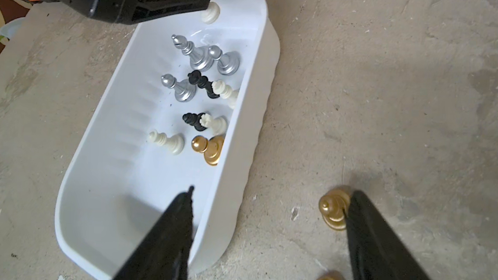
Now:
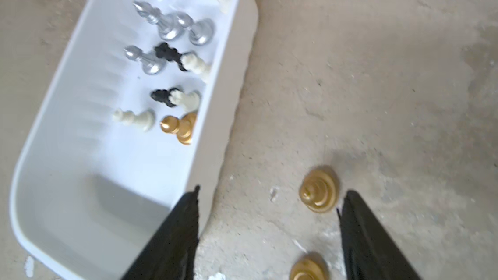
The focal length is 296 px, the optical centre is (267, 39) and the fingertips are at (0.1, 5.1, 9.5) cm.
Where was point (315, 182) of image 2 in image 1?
[334, 200]
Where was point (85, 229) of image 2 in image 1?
[118, 244]
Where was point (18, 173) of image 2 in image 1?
[63, 188]
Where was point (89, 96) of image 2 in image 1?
[126, 121]
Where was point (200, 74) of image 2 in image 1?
[228, 99]
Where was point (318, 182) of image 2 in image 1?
[337, 199]
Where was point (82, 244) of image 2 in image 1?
[116, 256]
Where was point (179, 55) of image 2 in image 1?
[209, 83]
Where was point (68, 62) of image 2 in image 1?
[111, 89]
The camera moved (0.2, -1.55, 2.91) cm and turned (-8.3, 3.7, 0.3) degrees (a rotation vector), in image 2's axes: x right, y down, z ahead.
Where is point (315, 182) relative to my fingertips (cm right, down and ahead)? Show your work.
In image 1: (334, 200)
Lens distortion: small
Corrected for the turn = (334, 200) rotated by (8.3, -3.7, -0.3) degrees = (311, 146)
Shift in y = 146 - 182 = -36 px
Pixels from centre = 146 - 39 = 107 px
Depth = (focal length * move down - pixels from centre * move ahead) / shift = (296 * (-1.55) - 107 * 2.91) / (-36) = (-458.8 - 311.37) / (-36) = -770.17 / (-36) = 21.4 cm
Right of the camera: about 3.5 cm
Down from the camera: about 9.7 cm
From the fingertips = (right, down, depth) - fingertips = (3.5, 9.7, 21.4) - (0.1, 5.1, 9.5) = (3.4, 4.6, 11.9) cm
Between the fingers? no
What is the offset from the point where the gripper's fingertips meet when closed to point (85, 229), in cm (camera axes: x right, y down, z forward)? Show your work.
In image 1: (118, 244)
Lens distortion: small
Corrected for the turn = (118, 244) rotated by (8.3, -3.7, -0.3) degrees = (108, 192)
Shift in y = 192 - 229 = -37 px
Pixels from centre = 192 - 39 = 153 px
Depth = (focal length * move down - pixels from centre * move ahead) / shift = (296 * (-1.55) - 153 * 2.91) / (-37) = (-458.8 - 445.23) / (-37) = -904.03 / (-37) = 24.4 cm
Right of the camera: about -15.0 cm
Down from the camera: about 14.6 cm
From the fingertips = (right, down, depth) - fingertips = (-15.0, 14.6, 24.4) - (0.1, 5.1, 9.5) = (-15.1, 9.5, 14.9) cm
Between the fingers? no
